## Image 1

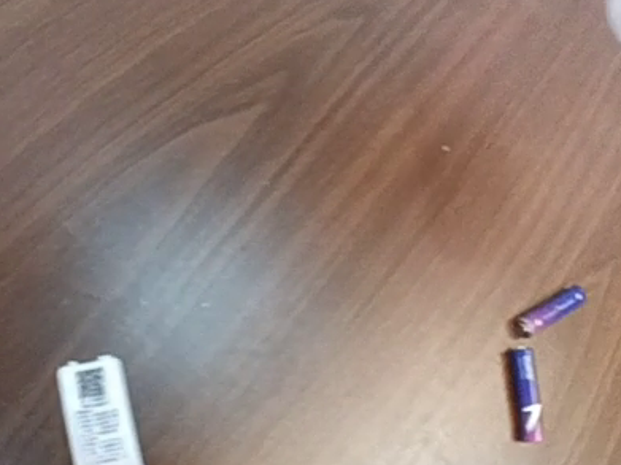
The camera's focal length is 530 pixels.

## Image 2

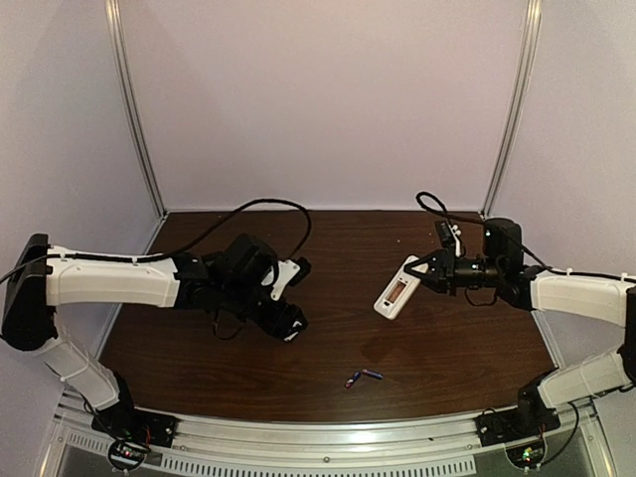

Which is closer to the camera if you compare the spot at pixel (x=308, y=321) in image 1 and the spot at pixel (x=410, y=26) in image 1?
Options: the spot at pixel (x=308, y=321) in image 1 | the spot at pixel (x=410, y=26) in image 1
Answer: the spot at pixel (x=308, y=321) in image 1
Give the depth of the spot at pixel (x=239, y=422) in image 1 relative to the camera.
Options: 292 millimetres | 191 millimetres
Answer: 191 millimetres
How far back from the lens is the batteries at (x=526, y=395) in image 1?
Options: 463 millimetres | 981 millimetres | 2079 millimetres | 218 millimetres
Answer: 218 millimetres
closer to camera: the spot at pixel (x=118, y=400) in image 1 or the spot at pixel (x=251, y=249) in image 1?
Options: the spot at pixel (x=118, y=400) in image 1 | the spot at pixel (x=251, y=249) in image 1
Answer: the spot at pixel (x=118, y=400) in image 1
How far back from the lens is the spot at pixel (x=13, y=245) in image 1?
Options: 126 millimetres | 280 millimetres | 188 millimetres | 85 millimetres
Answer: 188 millimetres
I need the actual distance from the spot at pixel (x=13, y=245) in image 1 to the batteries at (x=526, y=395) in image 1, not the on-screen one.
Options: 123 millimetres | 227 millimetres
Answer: 227 millimetres
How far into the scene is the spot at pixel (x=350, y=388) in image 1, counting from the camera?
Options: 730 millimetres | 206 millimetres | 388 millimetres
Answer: 206 millimetres
